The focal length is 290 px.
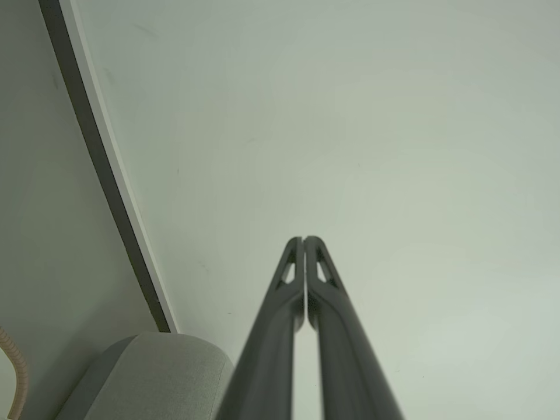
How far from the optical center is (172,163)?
0.678 meters

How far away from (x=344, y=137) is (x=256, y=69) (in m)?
0.223

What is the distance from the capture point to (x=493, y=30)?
19.30 inches

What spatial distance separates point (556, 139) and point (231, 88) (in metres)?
0.695

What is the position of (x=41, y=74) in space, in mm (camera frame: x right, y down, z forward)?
(-449, -256, 552)

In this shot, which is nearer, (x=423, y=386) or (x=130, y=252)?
(x=130, y=252)

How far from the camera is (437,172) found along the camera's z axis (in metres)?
0.629

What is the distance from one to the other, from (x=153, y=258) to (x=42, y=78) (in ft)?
1.574

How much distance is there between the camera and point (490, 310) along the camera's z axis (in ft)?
2.661

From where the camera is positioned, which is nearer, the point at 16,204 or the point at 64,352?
the point at 16,204

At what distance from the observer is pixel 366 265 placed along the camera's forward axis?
773 mm

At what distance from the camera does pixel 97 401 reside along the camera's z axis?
0.535m

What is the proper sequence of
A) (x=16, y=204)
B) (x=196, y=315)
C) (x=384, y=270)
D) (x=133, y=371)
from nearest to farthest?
1. (x=16, y=204)
2. (x=133, y=371)
3. (x=384, y=270)
4. (x=196, y=315)

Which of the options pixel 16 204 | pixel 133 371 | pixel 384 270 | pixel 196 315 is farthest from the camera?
pixel 196 315

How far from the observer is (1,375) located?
0.349m

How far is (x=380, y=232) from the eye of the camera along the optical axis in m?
0.720

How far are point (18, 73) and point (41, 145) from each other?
12.6 cm

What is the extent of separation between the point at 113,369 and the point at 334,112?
0.711 meters

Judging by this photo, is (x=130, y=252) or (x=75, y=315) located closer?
(x=75, y=315)

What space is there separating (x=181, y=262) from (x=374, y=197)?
1.840 ft

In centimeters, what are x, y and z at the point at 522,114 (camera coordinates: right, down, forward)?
(49.8, -19.9, 54.9)

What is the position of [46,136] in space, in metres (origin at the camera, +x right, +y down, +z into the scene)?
(-0.452, -0.143, 0.569)

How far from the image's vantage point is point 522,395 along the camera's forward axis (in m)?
1.010
